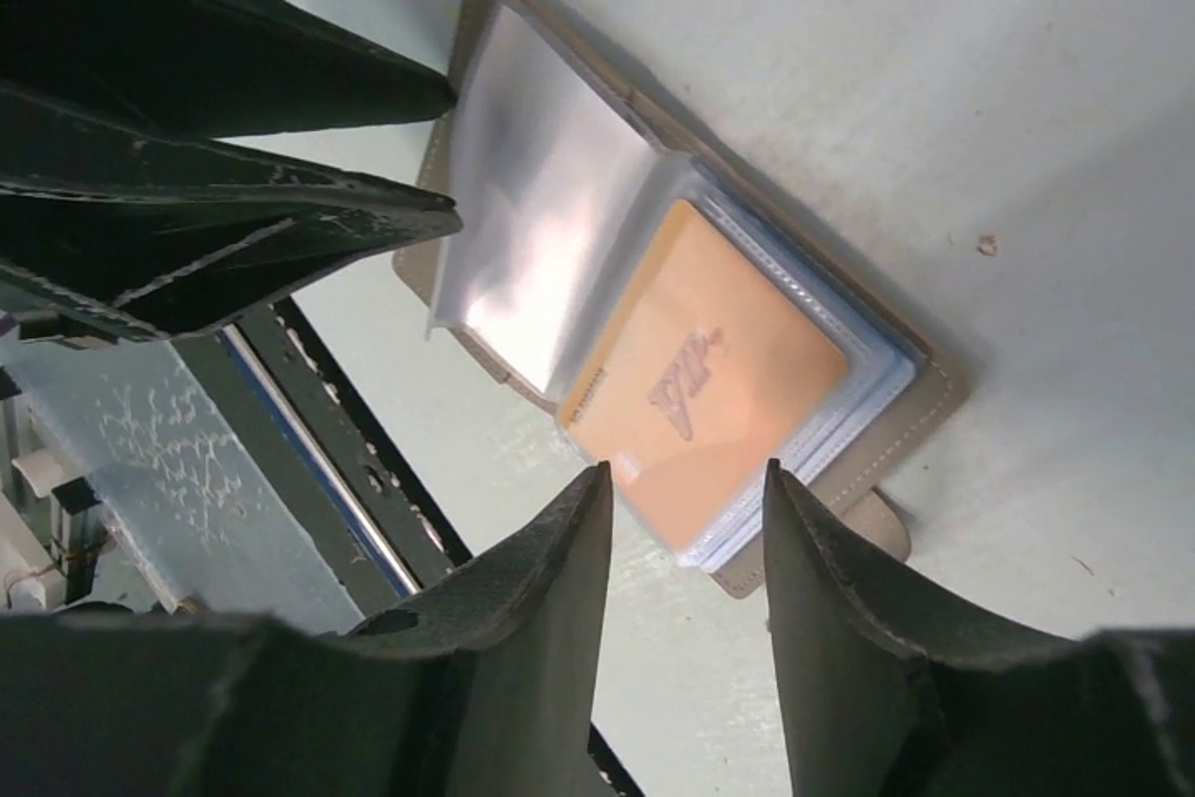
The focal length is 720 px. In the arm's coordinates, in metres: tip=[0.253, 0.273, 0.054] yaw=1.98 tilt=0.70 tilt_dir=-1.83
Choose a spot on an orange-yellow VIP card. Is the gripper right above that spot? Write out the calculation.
Orange-yellow VIP card: at (714, 369)
Spot straight below the gripper: (760, 417)
Offset right in the picture ≈ -0.012 m
Offset up in the picture ≈ 0.010 m
Picture right, in the arm's axes = (cos(yaw), sin(yaw)) = (cos(1.98), sin(1.98)) = (-0.398, 0.917)
Picture up, in the arm's axes = (-sin(yaw), cos(yaw)) = (-0.917, -0.398)
Move = offset right * picture right + offset up * picture up = -0.012 * (-0.398, 0.917) + 0.010 * (-0.917, -0.398) = (-0.004, -0.015) m
Goal = tip + move = (0.253, 0.273) + (-0.004, -0.015) = (0.249, 0.258) m
Distance to move = sqrt((-0.004)^2 + (-0.015)^2) = 0.016 m
Lined up (within 0.02 m)? 0.016 < 0.02, so yes
